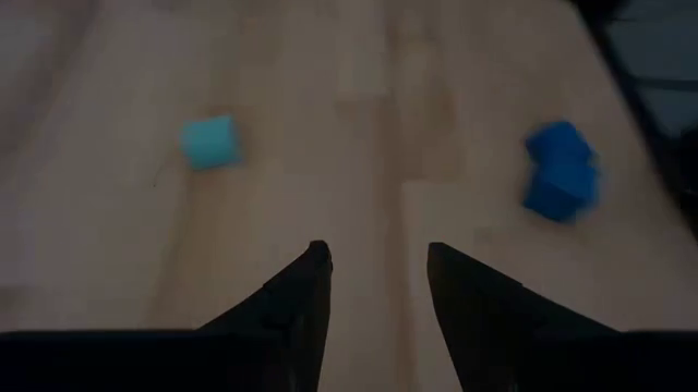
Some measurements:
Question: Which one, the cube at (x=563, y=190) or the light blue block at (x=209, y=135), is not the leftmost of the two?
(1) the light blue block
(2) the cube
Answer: 2

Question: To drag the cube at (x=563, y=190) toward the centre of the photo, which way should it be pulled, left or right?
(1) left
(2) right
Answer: 1

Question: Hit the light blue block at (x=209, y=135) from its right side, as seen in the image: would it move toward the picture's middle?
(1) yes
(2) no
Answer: 2

